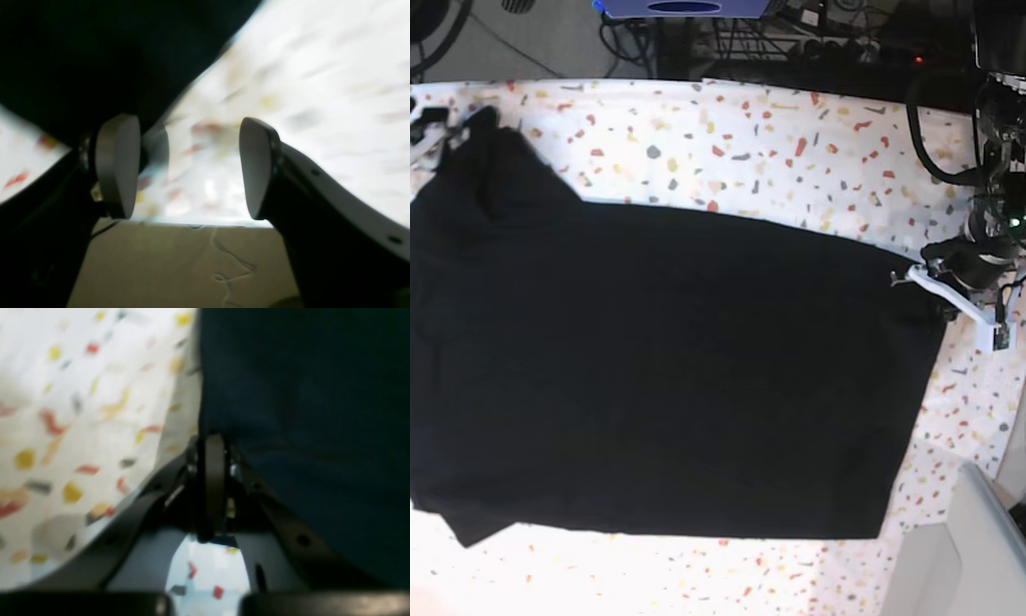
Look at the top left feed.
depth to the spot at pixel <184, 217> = 18 cm
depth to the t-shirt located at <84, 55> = 15 cm
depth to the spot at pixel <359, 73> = 15 cm
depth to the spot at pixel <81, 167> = 8 cm
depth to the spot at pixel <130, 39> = 15 cm
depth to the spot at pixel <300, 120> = 16 cm
